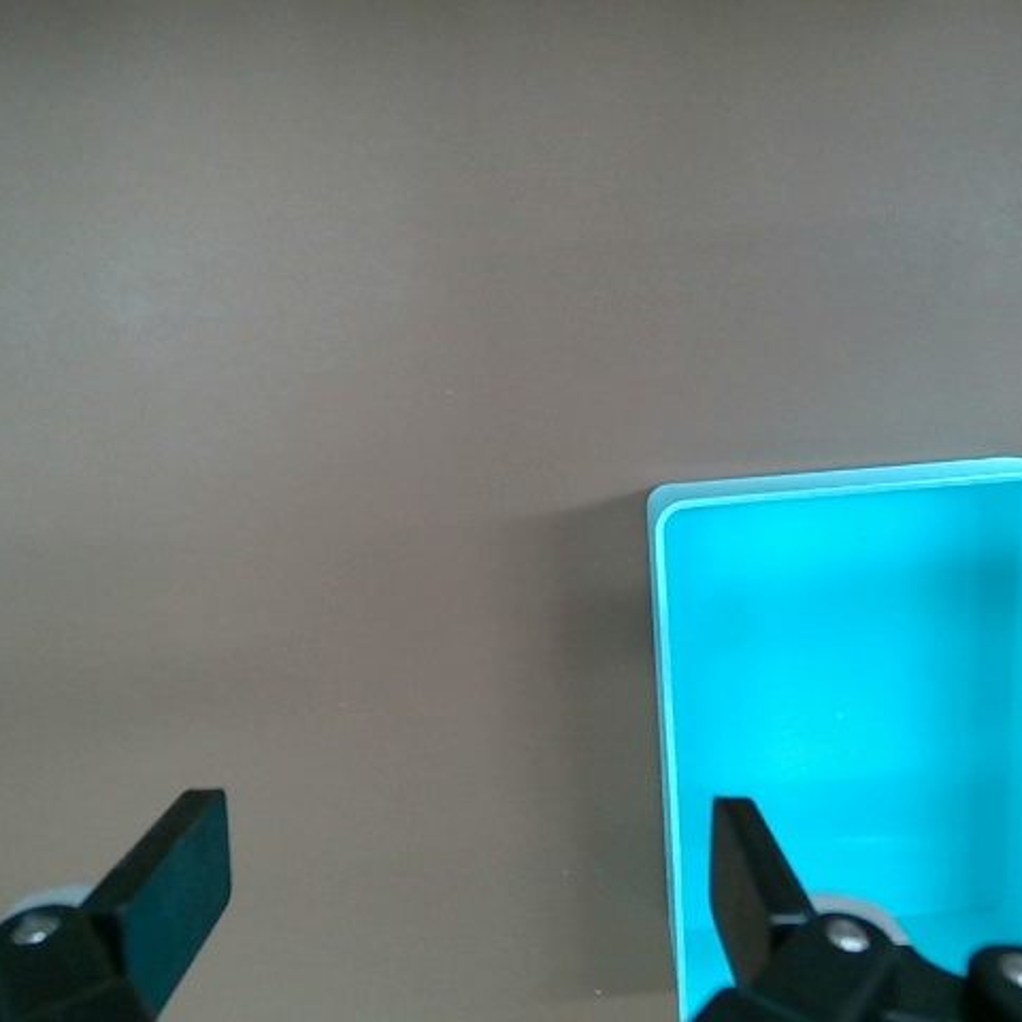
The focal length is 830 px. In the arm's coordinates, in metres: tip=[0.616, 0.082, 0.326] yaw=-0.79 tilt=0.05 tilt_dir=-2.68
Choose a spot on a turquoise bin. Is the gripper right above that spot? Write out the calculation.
Turquoise bin: at (905, 654)
Going straight down, the gripper lands at: (516, 522)
Error right in the picture ≈ 0.239 m
Error up in the picture ≈ -0.085 m
Picture right, in the arm's axes = (cos(yaw), sin(yaw)) = (cos(-0.79), sin(-0.79)) = (0.704, -0.710)
Picture up, in the arm's axes = (-sin(yaw), cos(yaw)) = (0.710, 0.704)
Move = error right × picture right + error up × picture up = 0.239 × (0.704, -0.710) + (-0.085) × (0.710, 0.704) = (0.108, -0.230) m
Target = tip + move = (0.616, 0.082) + (0.108, -0.230) = (0.724, -0.148) m
Length of the move = √(0.108² + (-0.230)²) = 0.254 m
Lined up (within 0.02 m)? 0.254 ≥ 0.02, so no
